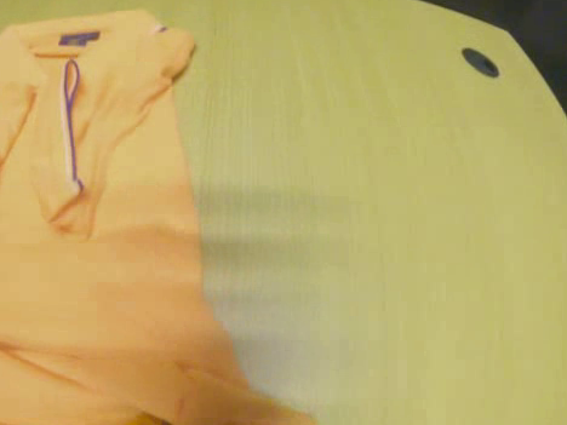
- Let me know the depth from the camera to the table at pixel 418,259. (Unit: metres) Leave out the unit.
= 0.261
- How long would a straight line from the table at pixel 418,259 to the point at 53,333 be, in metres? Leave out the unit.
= 0.240
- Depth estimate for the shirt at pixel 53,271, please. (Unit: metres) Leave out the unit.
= 0.196
